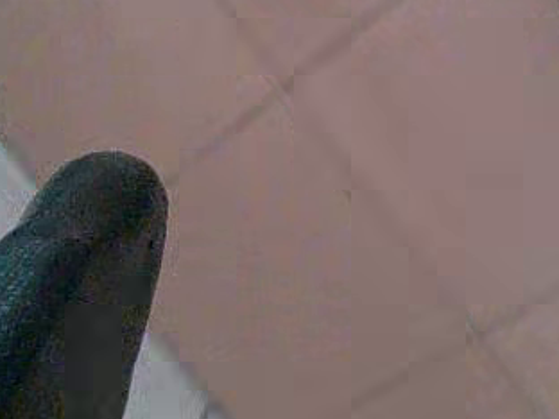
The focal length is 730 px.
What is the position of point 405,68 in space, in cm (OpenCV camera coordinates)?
(10.8, -12.0, 61.0)

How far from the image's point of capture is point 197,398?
81.4 centimetres

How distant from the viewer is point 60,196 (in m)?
0.088

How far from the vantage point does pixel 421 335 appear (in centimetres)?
70.6

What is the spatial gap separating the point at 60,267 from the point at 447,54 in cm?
55.8

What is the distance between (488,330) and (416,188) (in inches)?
6.02

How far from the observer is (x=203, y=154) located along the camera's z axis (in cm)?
71.9

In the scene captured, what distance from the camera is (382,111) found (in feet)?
2.079

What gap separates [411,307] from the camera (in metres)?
0.698

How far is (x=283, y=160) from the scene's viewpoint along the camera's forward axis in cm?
68.7

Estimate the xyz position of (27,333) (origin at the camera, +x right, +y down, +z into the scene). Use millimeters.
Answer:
(-21, 11, 66)

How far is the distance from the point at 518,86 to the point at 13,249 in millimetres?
555

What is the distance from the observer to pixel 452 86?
1.950 ft

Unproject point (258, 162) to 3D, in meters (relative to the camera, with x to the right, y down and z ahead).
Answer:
(-0.019, -0.045, 0.698)

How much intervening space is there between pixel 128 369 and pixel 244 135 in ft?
1.993

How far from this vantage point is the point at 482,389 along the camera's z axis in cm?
70.2

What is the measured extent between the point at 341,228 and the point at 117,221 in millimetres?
612

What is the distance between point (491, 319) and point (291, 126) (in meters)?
0.259
